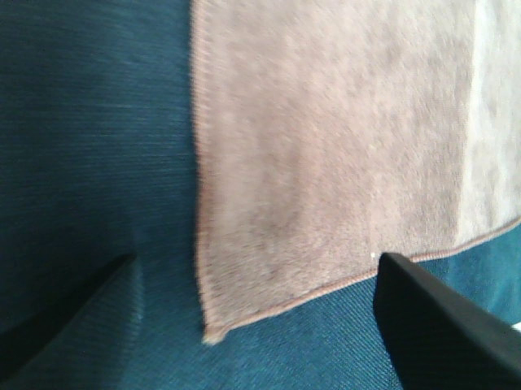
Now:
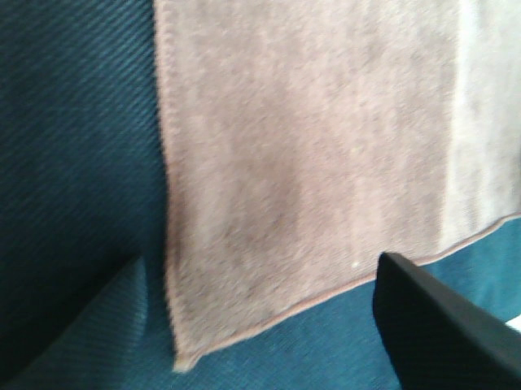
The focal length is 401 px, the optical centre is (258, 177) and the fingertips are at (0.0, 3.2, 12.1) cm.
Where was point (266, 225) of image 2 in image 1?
[288, 215]
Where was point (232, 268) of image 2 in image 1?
[256, 252]
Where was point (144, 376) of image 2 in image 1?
[177, 349]
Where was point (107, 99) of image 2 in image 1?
[147, 97]
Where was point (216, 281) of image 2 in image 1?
[241, 263]
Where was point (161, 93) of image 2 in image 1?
[195, 92]
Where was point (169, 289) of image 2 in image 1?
[200, 268]
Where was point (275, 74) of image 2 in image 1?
[299, 76]
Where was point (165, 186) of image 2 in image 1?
[197, 174]
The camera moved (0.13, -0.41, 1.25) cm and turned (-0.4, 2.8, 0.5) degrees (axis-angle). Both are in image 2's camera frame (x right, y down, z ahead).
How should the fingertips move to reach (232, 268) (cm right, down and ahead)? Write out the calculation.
Match in image 1: (256, 252)
Lens distortion: small
With the camera's turn undone = (256, 252) rotated by (0.4, -2.8, -0.5) degrees = (237, 249)
Parallax in y = 249 - 268 = -19 px
Pixels from centre = 249 - 177 = 72 px
Depth = (focal length · move down - pixels from centre · move ahead) / parallax = (401 · (-0.41) - 72 · 1.25) / (-19) = (-164.41 - 90) / (-19) = -254.41 / (-19) = 13.4 cm
Right of the camera = (x - centre x) · depth / focal length = (232 - 258) · 13.4 / 401 = -0.9 cm
Down from the camera = (y - centre y) · depth / focal length = (268 - 177) · 13.4 / 401 = 3.0 cm
From the fingertips = (right, down, depth) - fingertips = (-0.9, 3.0, 13.4) - (0.0, 3.2, 12.1) = (-0.9, -0.2, 1.3) cm
If I closed now, would that point be between the fingertips? maybe
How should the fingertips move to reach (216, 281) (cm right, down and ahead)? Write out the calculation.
Match in image 1: (241, 263)
Lens distortion: small
With the camera's turn undone = (241, 263) rotated by (0.4, -2.8, -0.5) degrees = (222, 261)
Parallax in y = 261 - 281 = -20 px
Pixels from centre = 261 - 177 = 84 px
Depth = (focal length · move down - pixels from centre · move ahead) / parallax = (401 · (-0.41) - 84 · 1.25) / (-20) = (-164.41 - 105) / (-20) = -269.41 / (-20) = 13.5 cm
Right of the camera = (x - centre x) · depth / focal length = (216 - 258) · 13.5 / 401 = -1.4 cm
Down from the camera = (y - centre y) · depth / focal length = (281 - 177) · 13.5 / 401 = 3.5 cm
From the fingertips = (right, down, depth) - fingertips = (-1.4, 3.5, 13.5) - (0.0, 3.2, 12.1) = (-1.4, 0.3, 1.4) cm
If I closed now, would that point be between the fingertips? maybe
